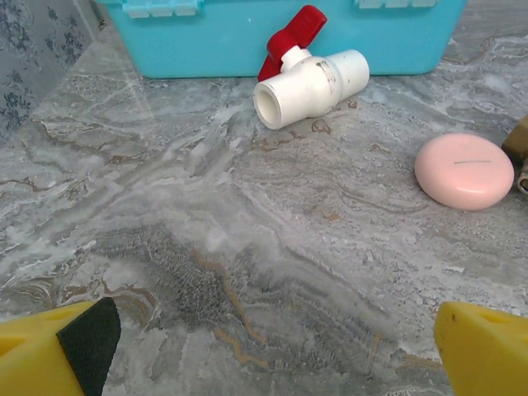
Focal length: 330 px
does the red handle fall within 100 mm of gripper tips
no
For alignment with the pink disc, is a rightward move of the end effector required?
yes
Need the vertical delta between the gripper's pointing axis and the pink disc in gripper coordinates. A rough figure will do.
up: 11 mm
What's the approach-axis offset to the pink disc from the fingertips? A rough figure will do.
93 mm
